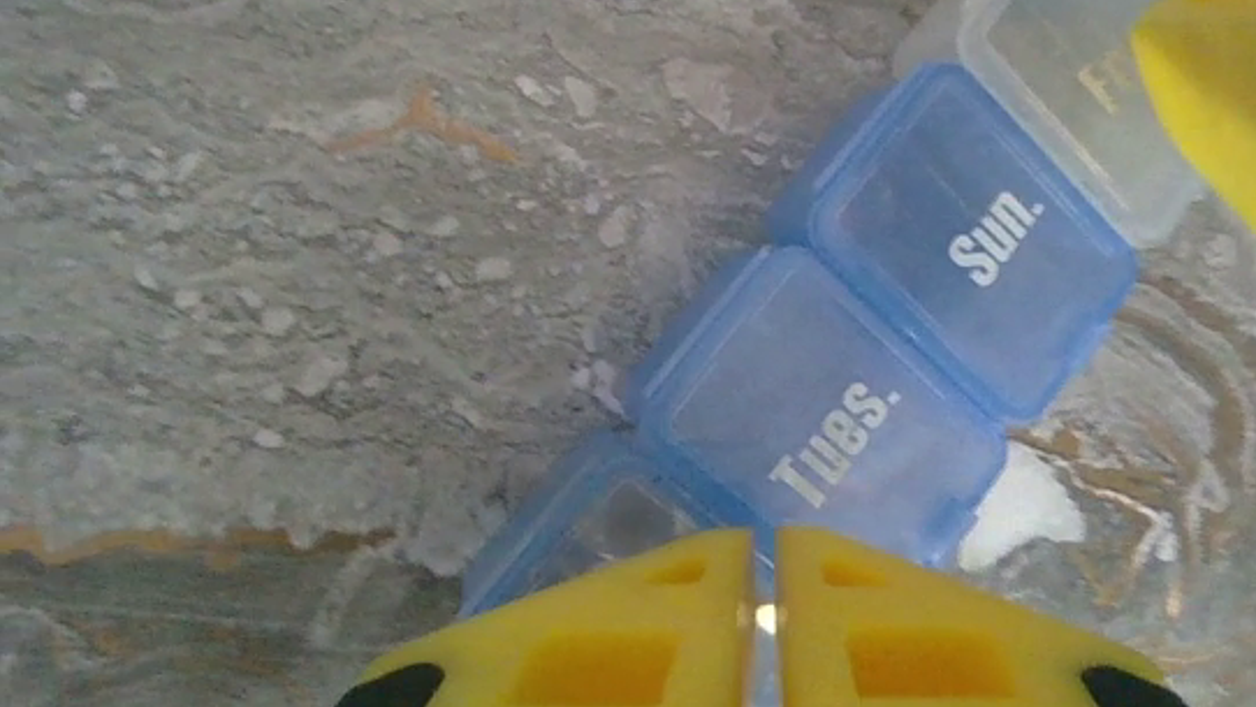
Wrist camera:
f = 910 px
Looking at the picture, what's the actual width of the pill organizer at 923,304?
2.7 cm, roughly.
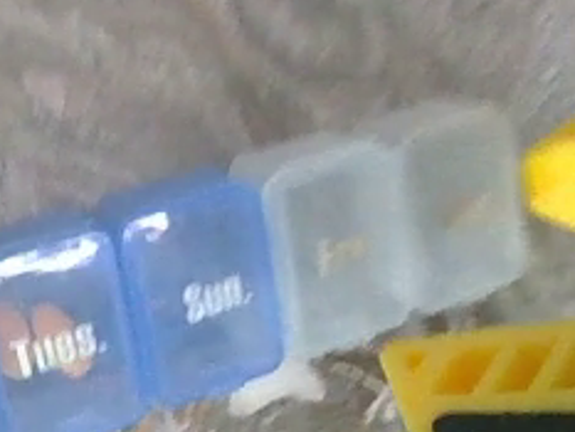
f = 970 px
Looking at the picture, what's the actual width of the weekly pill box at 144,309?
2.9 cm, roughly.
